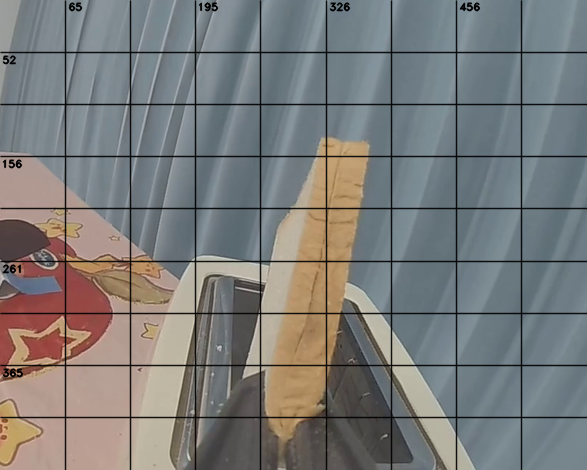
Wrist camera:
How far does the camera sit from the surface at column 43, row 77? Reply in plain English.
I'd estimate 205.3 cm.
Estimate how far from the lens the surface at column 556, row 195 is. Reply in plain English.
It's about 63.5 cm away.
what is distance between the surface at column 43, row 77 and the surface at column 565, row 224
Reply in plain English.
Just about 279.4 cm.
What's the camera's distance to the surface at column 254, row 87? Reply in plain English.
I'd say 96.3 cm.
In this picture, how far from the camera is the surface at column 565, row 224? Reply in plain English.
About 64.0 cm.
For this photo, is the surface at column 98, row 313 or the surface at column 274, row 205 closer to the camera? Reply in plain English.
The surface at column 98, row 313 is nearer.
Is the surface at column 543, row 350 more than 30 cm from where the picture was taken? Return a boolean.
True
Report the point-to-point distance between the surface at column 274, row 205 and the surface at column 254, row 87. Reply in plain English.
Straight line: 32.9 cm.
